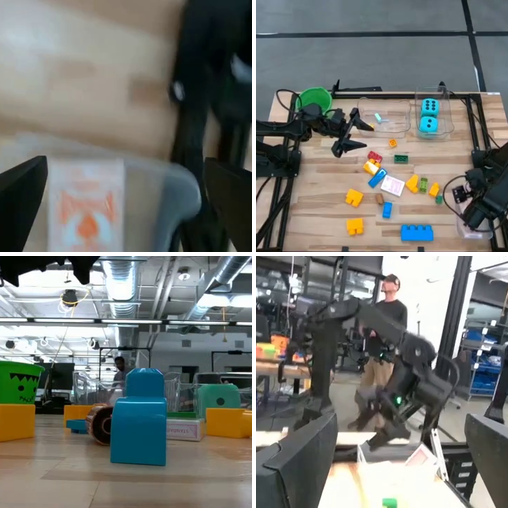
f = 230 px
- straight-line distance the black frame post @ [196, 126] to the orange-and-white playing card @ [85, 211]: 14 cm.
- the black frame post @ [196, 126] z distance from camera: 23 cm.
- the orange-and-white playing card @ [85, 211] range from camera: 22 cm.
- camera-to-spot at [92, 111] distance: 22 cm.
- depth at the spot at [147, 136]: 24 cm.
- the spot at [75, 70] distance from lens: 22 cm.
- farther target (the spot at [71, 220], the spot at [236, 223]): The spot at [71, 220].
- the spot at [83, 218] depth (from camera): 22 cm.
